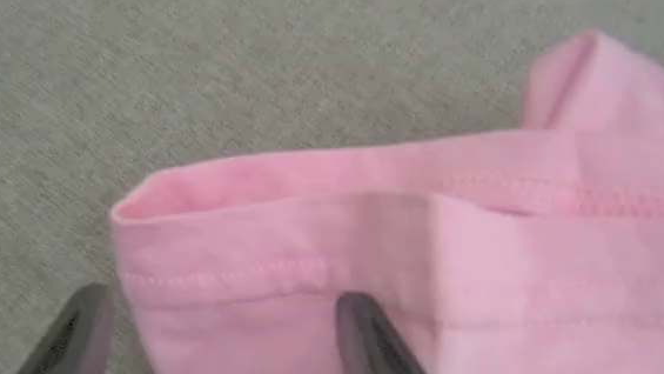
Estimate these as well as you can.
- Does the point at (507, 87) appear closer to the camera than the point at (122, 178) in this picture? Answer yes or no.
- no
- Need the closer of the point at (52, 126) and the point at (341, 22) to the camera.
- the point at (52, 126)
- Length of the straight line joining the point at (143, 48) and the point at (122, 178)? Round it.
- about 5 cm
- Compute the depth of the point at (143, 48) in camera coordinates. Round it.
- about 18 cm
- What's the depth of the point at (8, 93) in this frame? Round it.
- about 16 cm
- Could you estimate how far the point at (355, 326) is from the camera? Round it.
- about 10 cm
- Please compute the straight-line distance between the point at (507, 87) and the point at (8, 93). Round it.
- about 15 cm
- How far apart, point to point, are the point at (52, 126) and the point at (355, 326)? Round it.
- about 11 cm
